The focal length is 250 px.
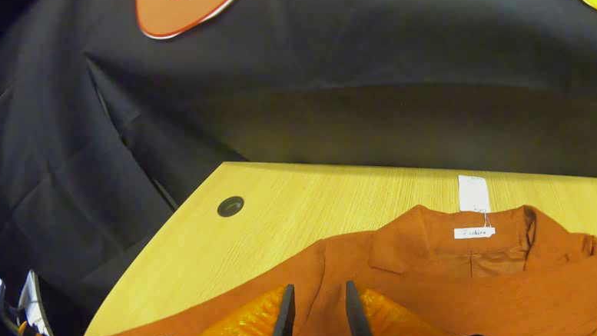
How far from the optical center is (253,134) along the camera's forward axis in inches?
18.07

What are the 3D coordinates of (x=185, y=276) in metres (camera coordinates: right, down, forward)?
(-0.180, 0.185, 0.320)

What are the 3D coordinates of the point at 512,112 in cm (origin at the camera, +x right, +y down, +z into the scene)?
(27.5, -9.1, 22.4)

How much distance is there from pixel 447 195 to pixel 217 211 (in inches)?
15.96

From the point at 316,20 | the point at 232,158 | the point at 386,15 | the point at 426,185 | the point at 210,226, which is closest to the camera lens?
the point at 386,15

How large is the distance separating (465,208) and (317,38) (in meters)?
0.329

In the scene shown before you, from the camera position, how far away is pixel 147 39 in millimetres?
322

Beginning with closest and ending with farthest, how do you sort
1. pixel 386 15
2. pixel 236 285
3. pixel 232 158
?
1. pixel 386 15
2. pixel 236 285
3. pixel 232 158

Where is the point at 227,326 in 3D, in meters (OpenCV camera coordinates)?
(-0.033, 0.076, 0.083)

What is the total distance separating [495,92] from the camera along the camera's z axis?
0.713ft

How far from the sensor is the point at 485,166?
32.3 centimetres

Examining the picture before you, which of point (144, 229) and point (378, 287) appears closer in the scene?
point (378, 287)

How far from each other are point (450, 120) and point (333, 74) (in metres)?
0.172

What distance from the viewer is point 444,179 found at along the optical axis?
0.353 metres

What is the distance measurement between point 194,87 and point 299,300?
403 millimetres

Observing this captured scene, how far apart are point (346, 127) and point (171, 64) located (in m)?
0.326

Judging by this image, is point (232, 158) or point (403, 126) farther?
point (232, 158)

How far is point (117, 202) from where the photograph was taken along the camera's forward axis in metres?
0.554

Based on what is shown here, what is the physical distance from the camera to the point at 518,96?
202 millimetres

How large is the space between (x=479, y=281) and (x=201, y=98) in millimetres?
507

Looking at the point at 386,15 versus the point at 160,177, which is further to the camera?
the point at 160,177

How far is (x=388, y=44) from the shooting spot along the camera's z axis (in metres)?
0.239

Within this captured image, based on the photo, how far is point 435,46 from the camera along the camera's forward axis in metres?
0.215
